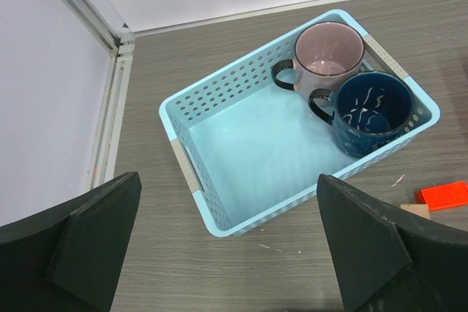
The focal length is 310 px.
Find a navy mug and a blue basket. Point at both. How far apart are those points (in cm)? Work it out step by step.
Navy mug: at (373, 98), depth ≈ 40.4 cm
Blue basket: at (254, 149), depth ≈ 45.9 cm
Gap across the image ≈ 16.9 cm
Depth gap = 45.9 - 40.4 = 5.5 cm
Total distance = √(gap across the image² + depth gap²) = √(16.9² + 5.5²) = 17.8 cm
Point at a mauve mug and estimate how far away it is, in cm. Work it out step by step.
Location: (325, 63)
Edges: (296, 91), (350, 27)
Apparent size = √((350 - 296)² + (91 - 27)²) = 84 px
True size ≈ 10.9 cm
Depth = focal length · true size / apparent size = 310 · 10.9 / 84 = 40.2 cm
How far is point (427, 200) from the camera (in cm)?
35.9
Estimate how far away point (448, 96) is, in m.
0.426
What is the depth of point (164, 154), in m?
0.494
